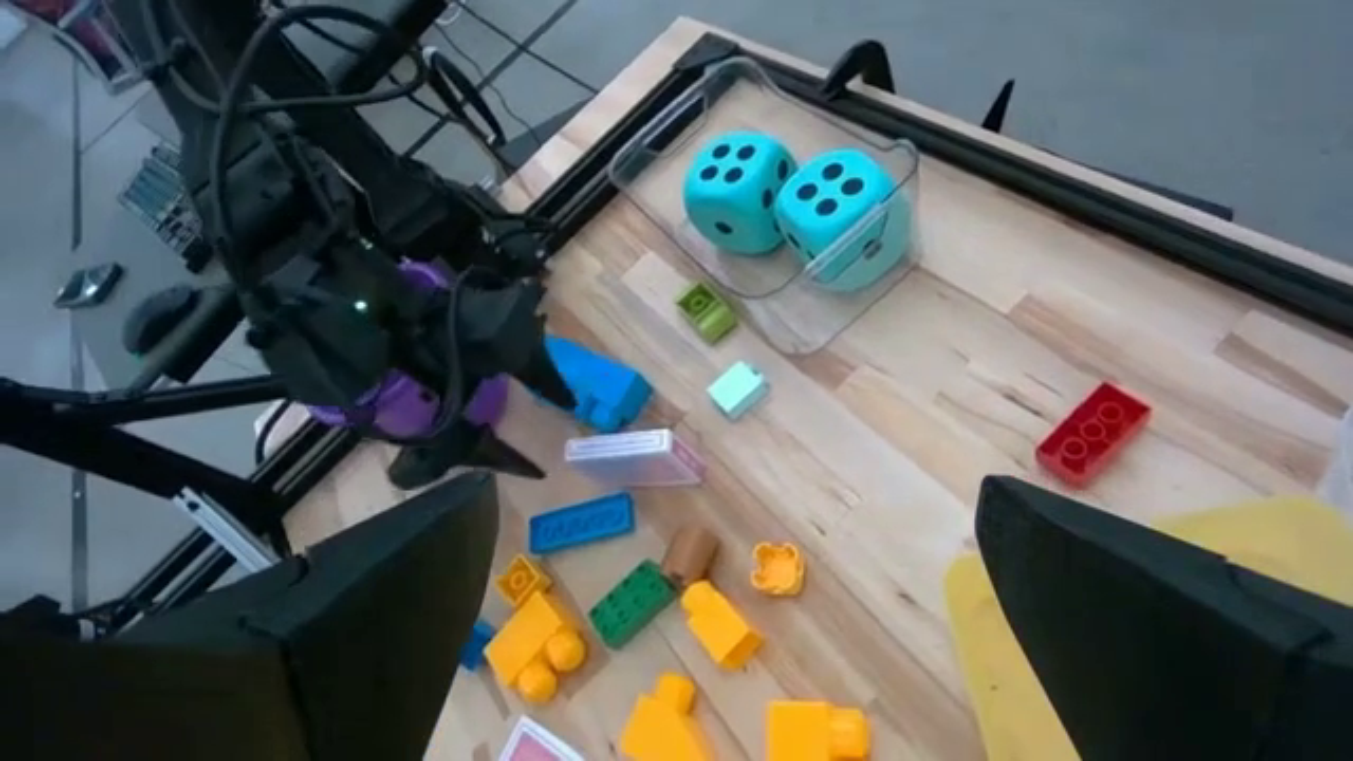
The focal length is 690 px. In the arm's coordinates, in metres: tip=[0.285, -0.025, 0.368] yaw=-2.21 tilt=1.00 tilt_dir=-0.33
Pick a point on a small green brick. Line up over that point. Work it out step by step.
Small green brick: pixel (641, 595)
Where the gripper would land: (973, 739)
Gap right in the picture ≈ -0.210 m
Gap up in the picture ≈ 0.103 m
Picture right, in the arm's axes = (cos(yaw), sin(yaw)) = (cos(-2.21), sin(-2.21)) = (-0.597, -0.803)
Picture up, in the arm's axes = (-sin(yaw), cos(yaw)) = (0.803, -0.597)
Move = gap right × picture right + gap up × picture up = -0.210 × (-0.597, -0.803) + 0.103 × (0.803, -0.597) = (0.208, 0.107) m
New position = tip + move = (0.285, -0.025) + (0.208, 0.107) = (0.493, 0.082) m
Distance to move = √(0.208² + 0.107²) = 0.234 m
Lined up to begin with (within 0.02 m)? 0.234 ≥ 0.02, so no
